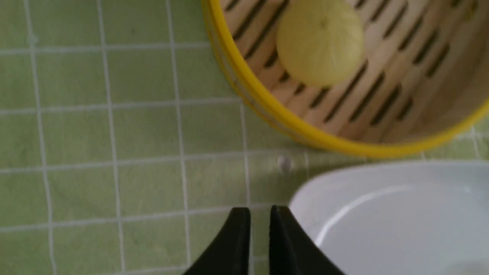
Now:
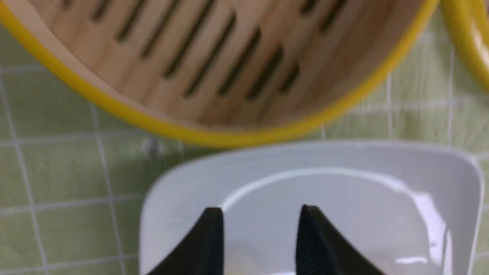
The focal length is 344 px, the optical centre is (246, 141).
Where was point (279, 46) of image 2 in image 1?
[397, 86]
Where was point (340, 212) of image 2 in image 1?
[434, 226]
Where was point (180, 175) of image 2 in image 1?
[314, 185]
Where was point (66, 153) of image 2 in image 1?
[218, 167]
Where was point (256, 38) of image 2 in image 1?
[380, 80]
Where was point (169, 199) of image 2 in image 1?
[304, 206]
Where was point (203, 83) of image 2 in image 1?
[339, 112]
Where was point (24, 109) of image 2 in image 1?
[191, 131]
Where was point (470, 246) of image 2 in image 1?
out of view
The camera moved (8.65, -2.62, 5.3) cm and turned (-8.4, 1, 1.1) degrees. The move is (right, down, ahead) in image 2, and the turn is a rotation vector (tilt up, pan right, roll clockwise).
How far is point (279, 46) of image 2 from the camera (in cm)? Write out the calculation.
In image 1: (397, 86)
Lens distortion: small
Corrected for the turn = (397, 86) rotated by (8.4, -1, -1.1) degrees = (394, 30)
Disparity in x = 394 - 279 = 115 px
Pixels from centre = 394 - 246 = 148 px
Depth = (focal length × move right - pixels from centre × move ahead) / disparity = (344 × 8.65 - 148 × 5.3) / 115 = (2975.6 - 784.4) / 115 = 2191.2 / 115 = 19.1 cm
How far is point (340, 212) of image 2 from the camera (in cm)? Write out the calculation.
In image 1: (434, 226)
Lens distortion: small
Corrected for the turn = (434, 226) rotated by (8.4, -1, -1.1) degrees = (423, 170)
Disparity in x = 423 - 340 = 83 px
Pixels from centre = 423 - 246 = 177 px
Depth = (focal length × move right - pixels from centre × move ahead) / disparity = (344 × 8.65 - 177 × 5.3) / 83 = (2975.6 - 938.1) / 83 = 2037.5 / 83 = 24.5 cm
